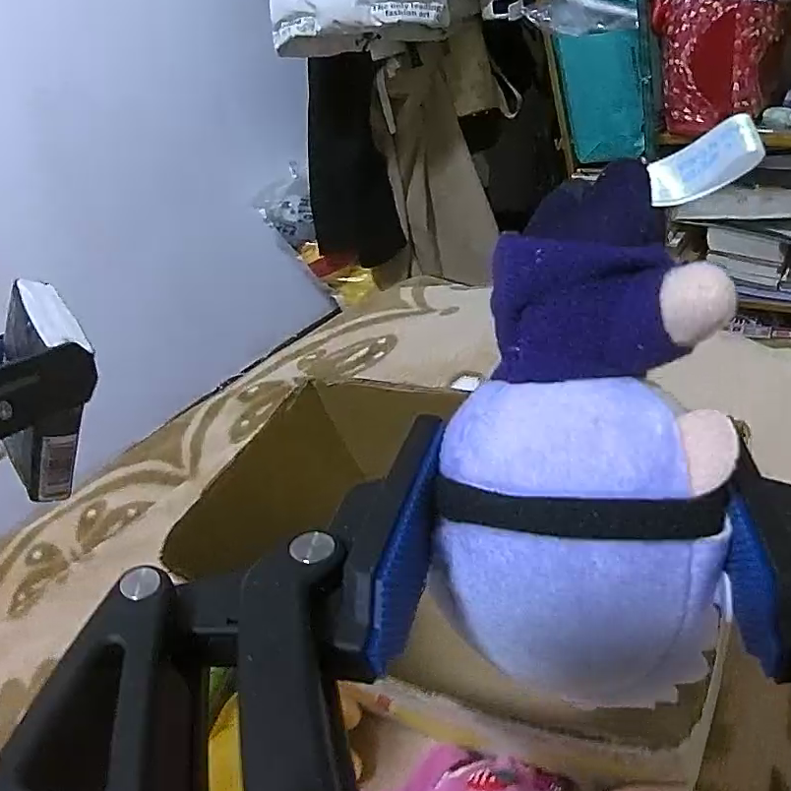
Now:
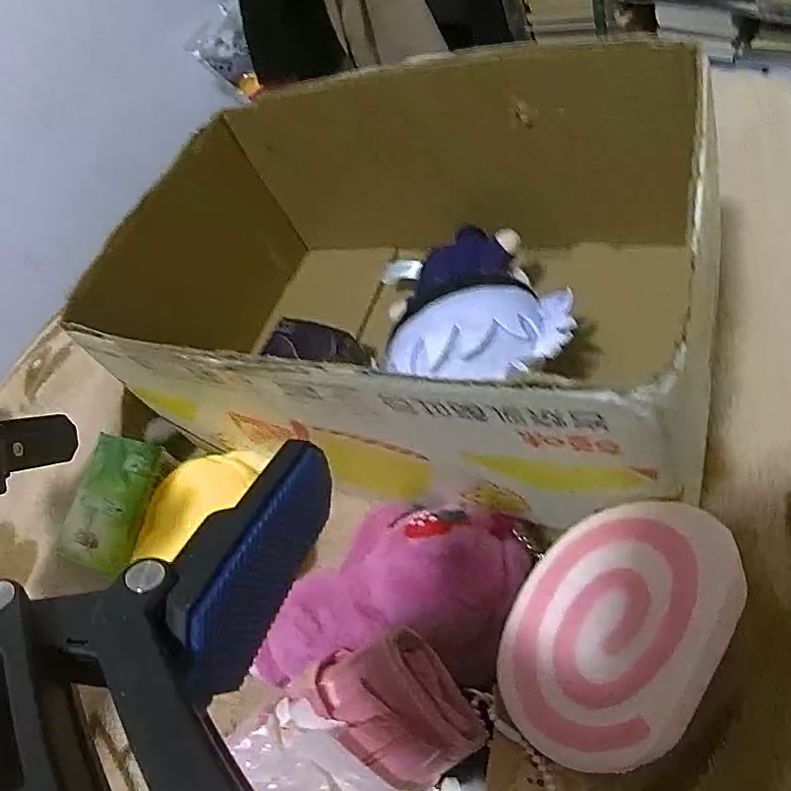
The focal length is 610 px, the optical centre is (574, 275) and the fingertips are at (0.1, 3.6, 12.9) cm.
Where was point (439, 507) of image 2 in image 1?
[492, 763]
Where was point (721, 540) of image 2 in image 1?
out of view
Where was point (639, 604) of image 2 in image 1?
out of view
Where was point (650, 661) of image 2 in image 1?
out of view
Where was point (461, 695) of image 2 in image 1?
out of view
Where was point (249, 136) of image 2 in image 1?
[334, 404]
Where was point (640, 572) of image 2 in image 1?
out of view
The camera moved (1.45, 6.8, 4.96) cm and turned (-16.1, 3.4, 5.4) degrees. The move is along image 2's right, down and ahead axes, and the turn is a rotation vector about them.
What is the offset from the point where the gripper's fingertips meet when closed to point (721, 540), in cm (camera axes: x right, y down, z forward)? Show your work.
In image 1: out of view, so can't triangulate
Estimated depth ≈ 14.6 cm
Right of the camera ≈ 3.9 cm
Down from the camera ≈ 7.0 cm
From the fingertips = (right, down, depth) − fingertips = (3.9, 7.0, 14.6) − (0.1, 3.6, 12.9) = (3.8, 3.4, 1.7) cm
If I closed now, would that point be between the fingertips? no
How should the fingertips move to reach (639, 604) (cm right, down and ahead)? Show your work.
In image 1: out of view, so can't triangulate
Estimated depth ≈ 13.7 cm
Right of the camera ≈ 1.6 cm
Down from the camera ≈ 8.3 cm
From the fingertips = (right, down, depth) − fingertips = (1.6, 8.3, 13.7) − (0.1, 3.6, 12.9) = (1.5, 4.7, 0.8) cm
If I closed now, would that point be between the fingertips? no
